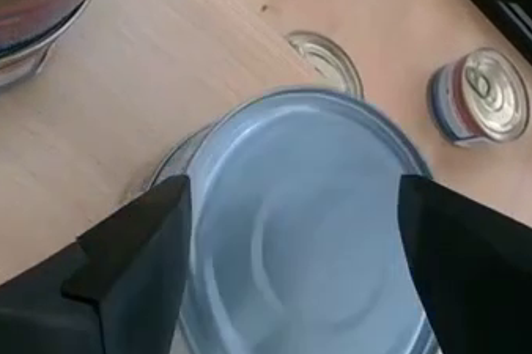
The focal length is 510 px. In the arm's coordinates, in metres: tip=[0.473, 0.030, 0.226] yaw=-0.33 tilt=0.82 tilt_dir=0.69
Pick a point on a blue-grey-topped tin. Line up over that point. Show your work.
Blue-grey-topped tin: pixel (301, 238)
Going straight down, the gripper lands at: (254, 212)
Gap right in the picture ≈ 0.014 m
Gap up in the picture ≈ -0.006 m
Picture right, in the arm's axes = (cos(yaw), sin(yaw)) = (cos(-0.33), sin(-0.33)) = (0.946, -0.324)
Picture up, in the arm's axes = (-sin(yaw), cos(yaw)) = (0.324, 0.946)
Move = gap right · picture right + gap up · picture up = 0.014 · (0.946, -0.324) + (-0.006) · (0.324, 0.946) = (0.011, -0.010) m
New position = tip + move = (0.473, 0.030) + (0.011, -0.010) = (0.484, 0.020) m
Length of the move = √(0.011² + (-0.010)²) = 0.015 m
Already lined up (within 0.02 m)? 0.015 < 0.02, so yes
